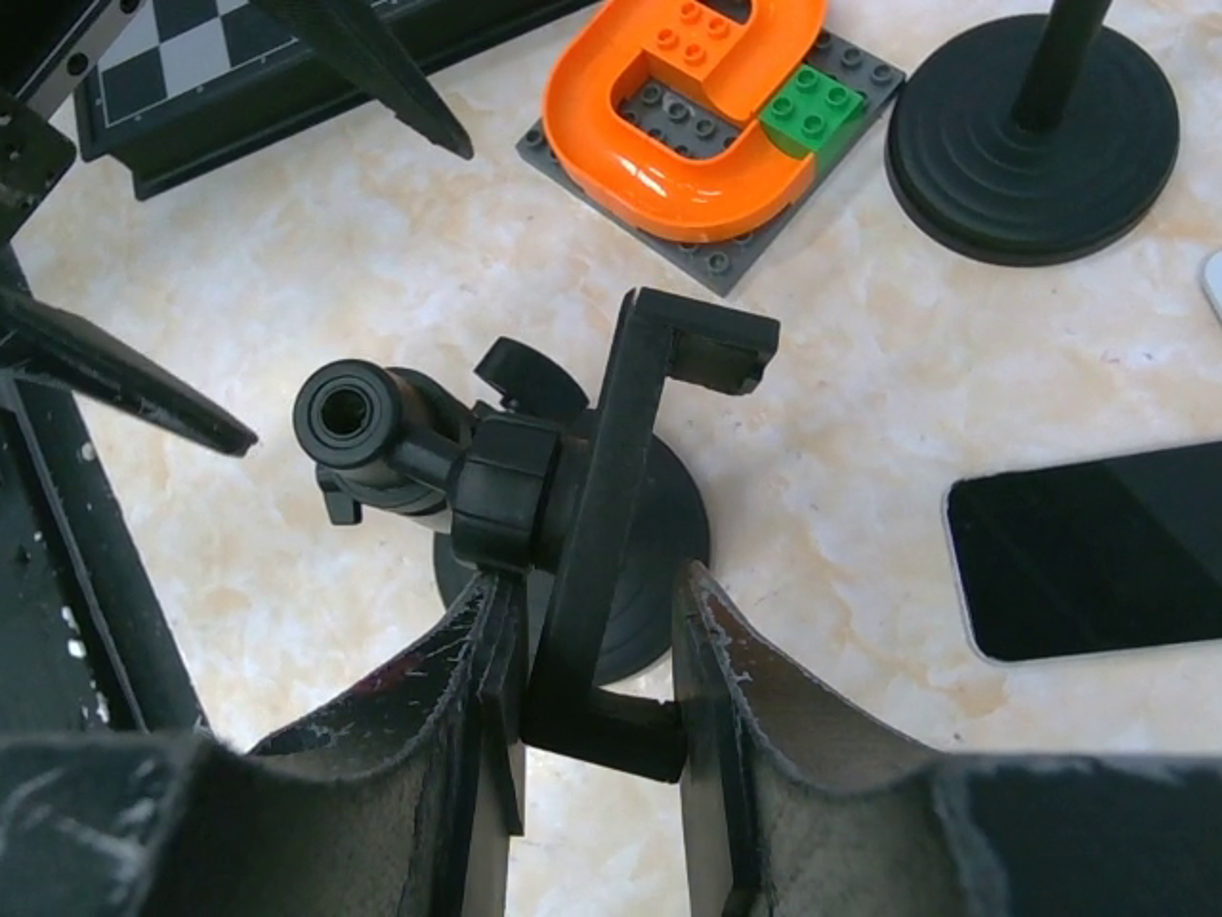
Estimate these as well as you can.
Tell me the width of the green brick in the real world. Answer: 0.035 m
Tell me the distance from the viewpoint to the green brick. Answer: 0.343 m
Estimate the camera's range to the orange toy track. Answer: 0.351 m
